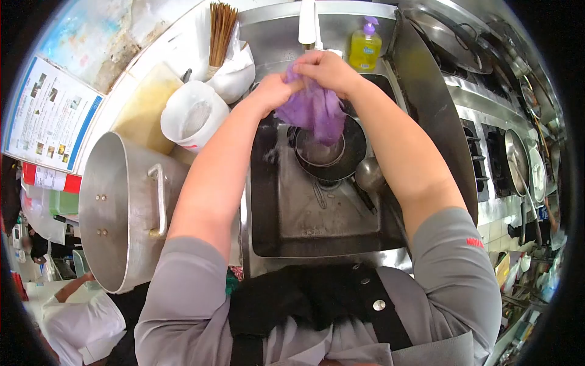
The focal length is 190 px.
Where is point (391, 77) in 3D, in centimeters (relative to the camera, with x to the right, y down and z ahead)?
(33.1, -34.4, 44.1)

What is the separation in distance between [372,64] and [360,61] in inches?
1.55

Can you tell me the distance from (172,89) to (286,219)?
61.5 centimetres

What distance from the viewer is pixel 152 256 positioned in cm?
22.1

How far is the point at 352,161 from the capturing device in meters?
0.675

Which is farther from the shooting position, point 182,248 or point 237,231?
point 237,231

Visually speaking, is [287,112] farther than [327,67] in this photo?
Yes

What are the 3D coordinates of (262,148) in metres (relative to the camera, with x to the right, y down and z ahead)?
(-0.095, -0.159, 0.754)

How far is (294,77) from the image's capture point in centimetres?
32.3

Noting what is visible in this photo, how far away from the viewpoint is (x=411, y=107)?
1.293 feet

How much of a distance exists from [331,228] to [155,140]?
69.1cm

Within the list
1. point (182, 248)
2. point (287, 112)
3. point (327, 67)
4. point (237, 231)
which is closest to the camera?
point (182, 248)

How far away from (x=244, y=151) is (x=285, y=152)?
482 millimetres

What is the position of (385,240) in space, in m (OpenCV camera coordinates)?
(0.396, 0.210, 0.649)

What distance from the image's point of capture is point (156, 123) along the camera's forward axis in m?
0.407

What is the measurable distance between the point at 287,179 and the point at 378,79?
516 mm

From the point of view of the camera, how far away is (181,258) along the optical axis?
7.12 inches

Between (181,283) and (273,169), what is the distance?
1.973 ft

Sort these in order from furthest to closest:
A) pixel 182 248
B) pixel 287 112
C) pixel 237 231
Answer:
pixel 237 231, pixel 287 112, pixel 182 248

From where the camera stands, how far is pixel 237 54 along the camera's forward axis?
365mm

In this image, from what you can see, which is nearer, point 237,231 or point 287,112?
point 287,112

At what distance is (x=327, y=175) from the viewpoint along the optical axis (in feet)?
2.335

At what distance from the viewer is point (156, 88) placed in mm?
337
